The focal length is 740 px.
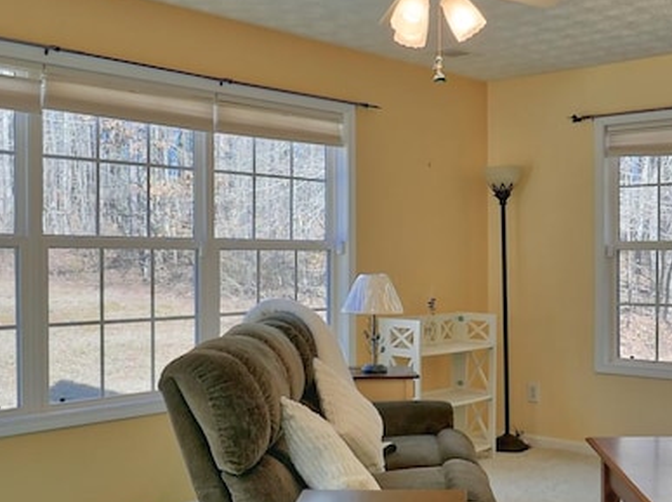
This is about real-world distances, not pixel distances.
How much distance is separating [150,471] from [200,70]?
6.43ft

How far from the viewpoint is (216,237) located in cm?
386

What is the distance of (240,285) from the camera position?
13.0ft

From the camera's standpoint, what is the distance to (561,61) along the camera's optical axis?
4.51m

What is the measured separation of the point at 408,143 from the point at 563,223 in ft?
3.78

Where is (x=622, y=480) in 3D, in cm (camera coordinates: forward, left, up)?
(267, -107, -86)

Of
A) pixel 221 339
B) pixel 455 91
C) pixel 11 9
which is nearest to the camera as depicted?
pixel 221 339

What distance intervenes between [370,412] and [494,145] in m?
2.86

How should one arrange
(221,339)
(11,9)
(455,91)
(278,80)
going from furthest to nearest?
(455,91) > (278,80) > (11,9) > (221,339)

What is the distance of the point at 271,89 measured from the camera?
4.02m

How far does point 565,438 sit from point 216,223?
2678 millimetres

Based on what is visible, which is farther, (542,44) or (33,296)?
(542,44)

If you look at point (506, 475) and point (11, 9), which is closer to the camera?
point (11, 9)

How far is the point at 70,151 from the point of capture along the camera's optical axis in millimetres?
3411

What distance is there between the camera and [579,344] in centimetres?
470

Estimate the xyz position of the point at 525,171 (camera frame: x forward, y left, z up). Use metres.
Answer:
(4.95, -1.29, 0.54)

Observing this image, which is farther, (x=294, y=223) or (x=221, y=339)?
(x=294, y=223)

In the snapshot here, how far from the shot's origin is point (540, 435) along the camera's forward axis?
486 centimetres

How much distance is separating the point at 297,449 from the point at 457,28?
141 cm

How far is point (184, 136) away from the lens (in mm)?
3772

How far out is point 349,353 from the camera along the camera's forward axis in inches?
173

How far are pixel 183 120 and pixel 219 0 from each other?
0.59 m

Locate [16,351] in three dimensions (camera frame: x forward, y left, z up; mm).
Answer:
(3254, 1342, -428)
